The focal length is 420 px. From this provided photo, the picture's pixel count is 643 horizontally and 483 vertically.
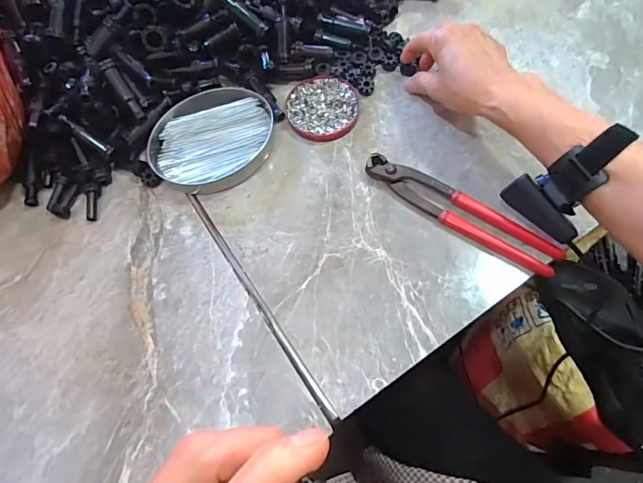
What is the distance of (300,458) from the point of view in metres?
0.140

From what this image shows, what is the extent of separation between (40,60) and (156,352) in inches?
13.02

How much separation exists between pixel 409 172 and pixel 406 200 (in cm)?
2.8

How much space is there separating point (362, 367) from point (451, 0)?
0.465 metres

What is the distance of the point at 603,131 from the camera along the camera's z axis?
326 millimetres

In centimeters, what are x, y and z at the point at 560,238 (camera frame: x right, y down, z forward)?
(21.1, -0.3, 37.7)

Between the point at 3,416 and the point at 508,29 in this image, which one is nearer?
the point at 3,416

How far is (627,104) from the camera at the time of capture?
0.457m

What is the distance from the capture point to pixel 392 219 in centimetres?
42.3

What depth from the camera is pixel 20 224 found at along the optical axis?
44.4 centimetres

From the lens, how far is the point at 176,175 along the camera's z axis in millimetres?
449

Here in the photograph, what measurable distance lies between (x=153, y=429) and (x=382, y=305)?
224mm

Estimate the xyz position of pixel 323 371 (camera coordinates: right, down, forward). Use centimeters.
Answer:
(0.1, 11.3, 37.2)

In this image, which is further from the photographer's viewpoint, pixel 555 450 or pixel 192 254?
pixel 555 450

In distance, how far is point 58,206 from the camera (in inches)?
17.09

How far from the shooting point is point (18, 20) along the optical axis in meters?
0.453

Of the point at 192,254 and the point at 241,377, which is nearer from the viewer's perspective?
the point at 241,377

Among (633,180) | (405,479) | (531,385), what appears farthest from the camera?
(531,385)

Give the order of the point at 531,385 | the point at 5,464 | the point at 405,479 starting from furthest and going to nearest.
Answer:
the point at 531,385 > the point at 405,479 > the point at 5,464

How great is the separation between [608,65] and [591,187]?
0.807 ft

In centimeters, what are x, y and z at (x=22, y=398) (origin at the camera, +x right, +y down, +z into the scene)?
(-26.5, 13.9, 37.6)

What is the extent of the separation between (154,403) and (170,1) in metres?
0.412

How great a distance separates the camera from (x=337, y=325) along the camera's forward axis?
1.268ft
